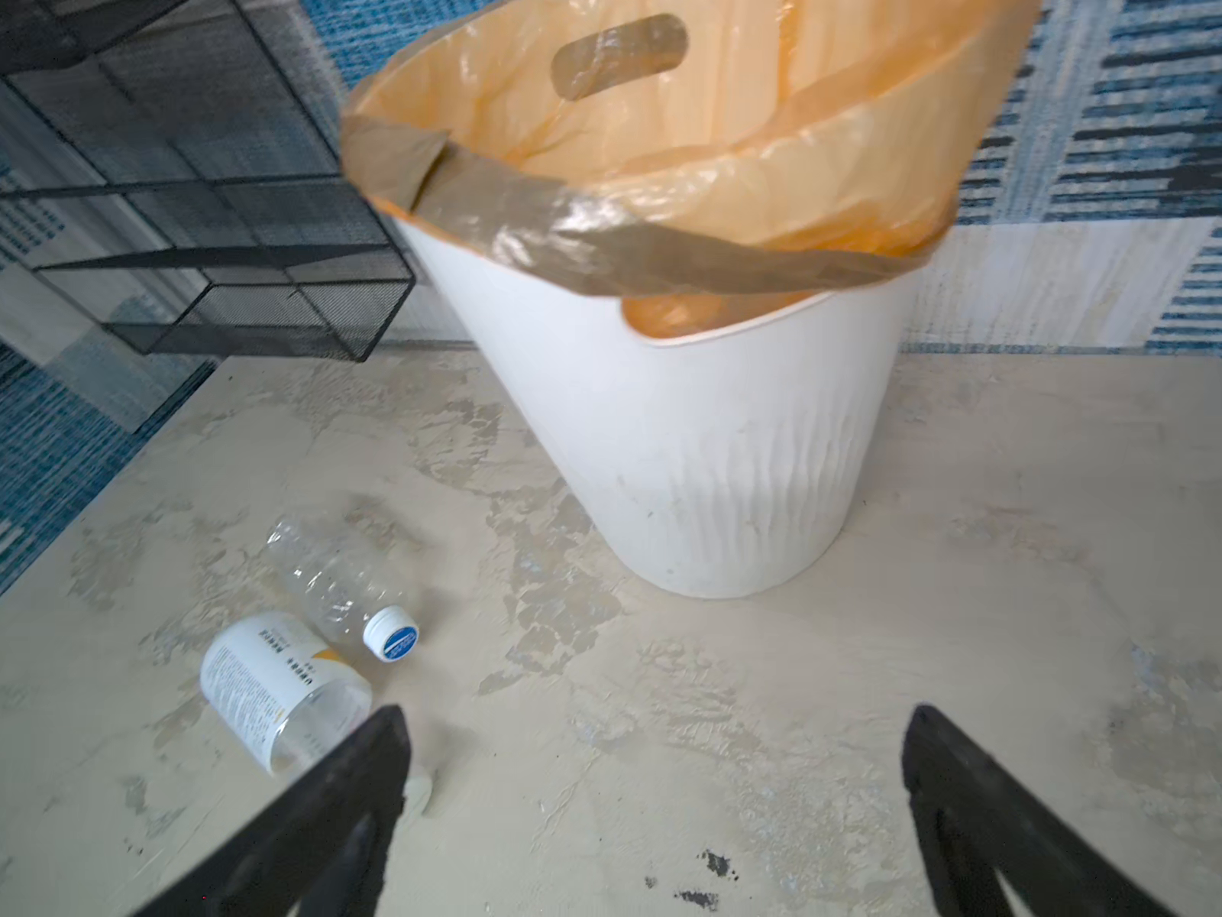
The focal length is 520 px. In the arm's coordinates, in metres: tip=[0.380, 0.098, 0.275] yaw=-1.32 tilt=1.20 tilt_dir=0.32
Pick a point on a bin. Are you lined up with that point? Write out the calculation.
Bin: pixel (712, 443)
Spot straight below the gripper: (746, 884)
Error right in the picture ~ 0.011 m, after correcting for the viewing angle (in raw pixels, the point is left of the landing spot)
Error up in the picture ~ 0.130 m
Picture right, in the arm's axes = (cos(yaw), sin(yaw)) = (cos(-1.32), sin(-1.32)) = (0.248, -0.969)
Picture up, in the arm's axes = (-sin(yaw), cos(yaw)) = (0.969, 0.248)
Move = error right * picture right + error up * picture up = 0.011 * (0.248, -0.969) + 0.130 * (0.969, 0.248) = (0.129, 0.022) m
New position = tip + move = (0.380, 0.098) + (0.129, 0.022) = (0.509, 0.120) m
Distance to move = sqrt(0.129**2 + 0.022**2) = 0.131 m
Lined up (within 0.02 m)? 0.131 >= 0.02, so no
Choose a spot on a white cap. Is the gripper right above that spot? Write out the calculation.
White cap: pixel (392, 633)
Spot straight below the gripper: (746, 884)
Error right in the picture ~ -0.234 m
Error up in the picture ~ 0.130 m
Picture right, in the arm's axes = (cos(yaw), sin(yaw)) = (cos(-1.32), sin(-1.32)) = (0.248, -0.969)
Picture up, in the arm's axes = (-sin(yaw), cos(yaw)) = (0.969, 0.248)
Move = error right * picture right + error up * picture up = -0.234 * (0.248, -0.969) + 0.130 * (0.969, 0.248) = (0.068, 0.259) m
New position = tip + move = (0.380, 0.098) + (0.068, 0.259) = (0.448, 0.357) m
Distance to move = sqrt(0.068**2 + 0.259**2) = 0.268 m
Lined up (within 0.02 m)? 0.268 >= 0.02, so no
